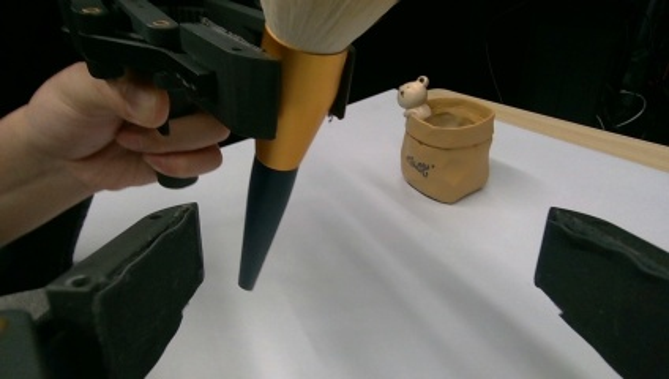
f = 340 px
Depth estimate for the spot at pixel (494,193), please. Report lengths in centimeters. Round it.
32 centimetres

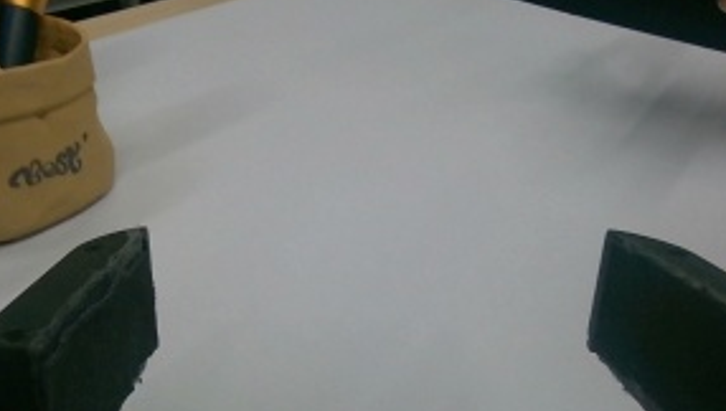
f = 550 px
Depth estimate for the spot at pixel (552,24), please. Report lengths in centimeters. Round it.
56 centimetres

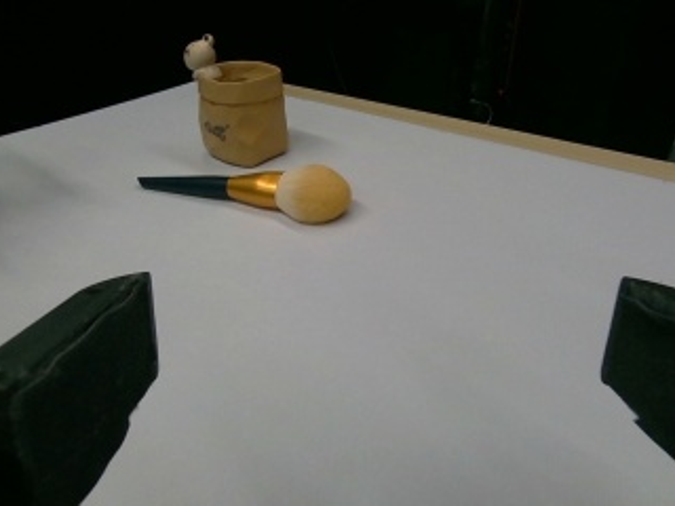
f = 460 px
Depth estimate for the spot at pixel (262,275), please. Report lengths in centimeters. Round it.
29 centimetres

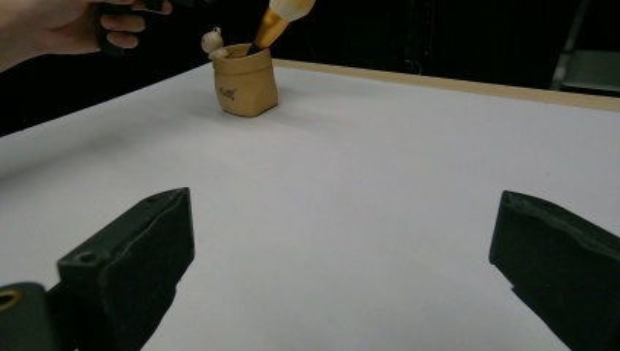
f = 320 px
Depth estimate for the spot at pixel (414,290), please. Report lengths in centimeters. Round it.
19 centimetres

